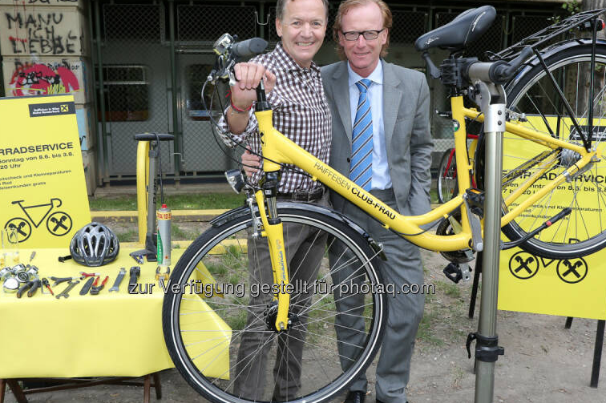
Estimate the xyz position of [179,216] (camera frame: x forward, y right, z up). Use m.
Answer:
(7.49, -1.65, -0.21)

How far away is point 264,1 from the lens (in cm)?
971

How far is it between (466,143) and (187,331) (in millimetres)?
1504

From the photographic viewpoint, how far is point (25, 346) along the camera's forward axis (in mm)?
2406

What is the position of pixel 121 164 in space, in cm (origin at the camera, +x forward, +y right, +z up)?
(1029, -335, 68)

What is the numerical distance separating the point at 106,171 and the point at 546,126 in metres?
8.31

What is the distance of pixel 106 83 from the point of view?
382 inches

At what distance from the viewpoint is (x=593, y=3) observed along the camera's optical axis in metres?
5.07

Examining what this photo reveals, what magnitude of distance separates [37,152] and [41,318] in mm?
2026

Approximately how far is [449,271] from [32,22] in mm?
8251

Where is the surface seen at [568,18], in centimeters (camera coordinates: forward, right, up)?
(263, 121, 83)

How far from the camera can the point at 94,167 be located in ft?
31.8

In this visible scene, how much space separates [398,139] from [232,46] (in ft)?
3.49

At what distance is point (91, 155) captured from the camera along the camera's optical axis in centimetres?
952

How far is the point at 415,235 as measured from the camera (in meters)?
2.54

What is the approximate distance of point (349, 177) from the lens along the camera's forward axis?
286 centimetres

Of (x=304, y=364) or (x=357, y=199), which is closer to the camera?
(x=357, y=199)

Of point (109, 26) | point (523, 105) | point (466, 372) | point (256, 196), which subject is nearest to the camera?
point (256, 196)

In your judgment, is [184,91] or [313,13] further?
[184,91]

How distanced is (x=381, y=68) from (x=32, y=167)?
2659 millimetres

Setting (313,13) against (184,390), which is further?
(184,390)

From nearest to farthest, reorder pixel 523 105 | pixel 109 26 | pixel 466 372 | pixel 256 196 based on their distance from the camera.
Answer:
pixel 256 196 → pixel 523 105 → pixel 466 372 → pixel 109 26

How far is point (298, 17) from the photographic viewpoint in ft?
8.13
